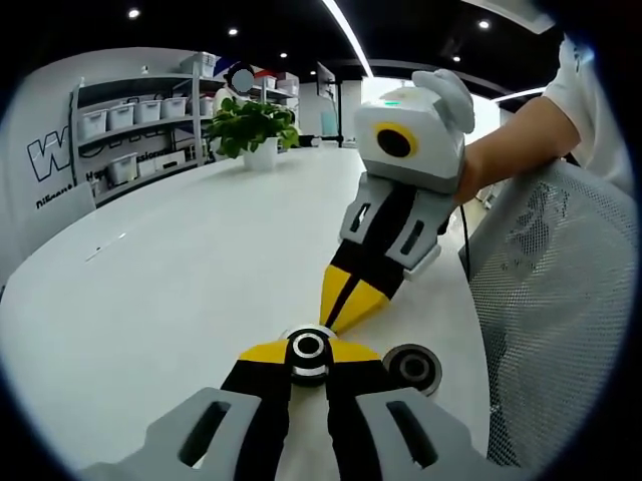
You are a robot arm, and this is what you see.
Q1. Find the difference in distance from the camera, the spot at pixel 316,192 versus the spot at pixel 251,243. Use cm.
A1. ~20.3 cm.

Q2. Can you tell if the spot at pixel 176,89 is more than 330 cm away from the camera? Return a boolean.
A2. False

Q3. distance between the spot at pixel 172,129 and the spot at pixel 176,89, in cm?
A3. ~59.2 cm.

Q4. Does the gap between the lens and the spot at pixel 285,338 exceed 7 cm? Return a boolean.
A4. True

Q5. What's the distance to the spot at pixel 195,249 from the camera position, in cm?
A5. ~26.4 cm.

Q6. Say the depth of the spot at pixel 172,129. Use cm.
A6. ~196.7 cm.

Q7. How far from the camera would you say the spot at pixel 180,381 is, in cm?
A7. ~10.4 cm.

